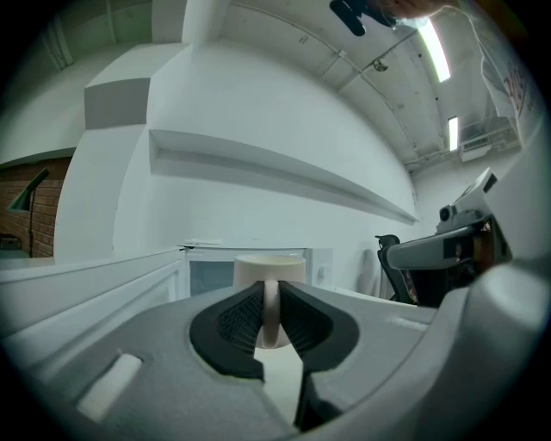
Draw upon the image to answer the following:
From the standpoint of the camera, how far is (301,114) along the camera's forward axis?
798mm

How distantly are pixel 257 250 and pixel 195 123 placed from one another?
0.64 meters

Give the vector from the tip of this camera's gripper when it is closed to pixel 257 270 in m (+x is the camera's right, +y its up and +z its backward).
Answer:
(-0.022, 0.004, -0.006)

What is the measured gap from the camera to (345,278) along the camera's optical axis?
981mm

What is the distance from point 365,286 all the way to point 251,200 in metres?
1.44

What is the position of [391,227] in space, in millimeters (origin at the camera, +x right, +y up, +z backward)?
(1842, -141, -1604)

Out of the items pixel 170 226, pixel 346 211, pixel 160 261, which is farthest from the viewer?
pixel 346 211

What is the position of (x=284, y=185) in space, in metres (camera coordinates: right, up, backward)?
(0.076, 0.215, -0.823)

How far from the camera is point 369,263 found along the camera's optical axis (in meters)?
1.19

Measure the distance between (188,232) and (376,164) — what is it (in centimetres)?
201.1

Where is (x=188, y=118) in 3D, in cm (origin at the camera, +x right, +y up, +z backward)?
(-39.8, 47.8, -46.1)

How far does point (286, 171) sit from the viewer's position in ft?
2.75

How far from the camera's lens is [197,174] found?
606mm

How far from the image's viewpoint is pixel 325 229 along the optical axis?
3.061 ft

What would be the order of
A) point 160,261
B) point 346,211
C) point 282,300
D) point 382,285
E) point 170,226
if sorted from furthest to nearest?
point 382,285 → point 346,211 → point 170,226 → point 160,261 → point 282,300

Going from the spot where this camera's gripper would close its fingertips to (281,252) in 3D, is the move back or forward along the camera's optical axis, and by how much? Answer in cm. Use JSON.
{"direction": "forward", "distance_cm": 25.7}

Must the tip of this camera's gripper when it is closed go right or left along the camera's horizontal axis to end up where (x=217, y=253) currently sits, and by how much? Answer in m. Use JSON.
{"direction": "left", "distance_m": 0.140}

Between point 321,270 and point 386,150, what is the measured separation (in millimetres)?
2809

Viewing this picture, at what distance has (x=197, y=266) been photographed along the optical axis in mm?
472

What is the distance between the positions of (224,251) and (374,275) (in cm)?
169.8

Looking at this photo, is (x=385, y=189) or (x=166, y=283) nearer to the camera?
(x=166, y=283)

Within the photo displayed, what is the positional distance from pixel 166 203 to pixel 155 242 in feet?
0.63

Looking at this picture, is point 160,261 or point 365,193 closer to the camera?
point 160,261

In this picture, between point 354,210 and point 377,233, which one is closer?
point 354,210

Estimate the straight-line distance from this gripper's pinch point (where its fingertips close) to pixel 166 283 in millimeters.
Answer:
187

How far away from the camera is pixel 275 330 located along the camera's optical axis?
10.0cm

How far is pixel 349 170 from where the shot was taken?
3.070 ft
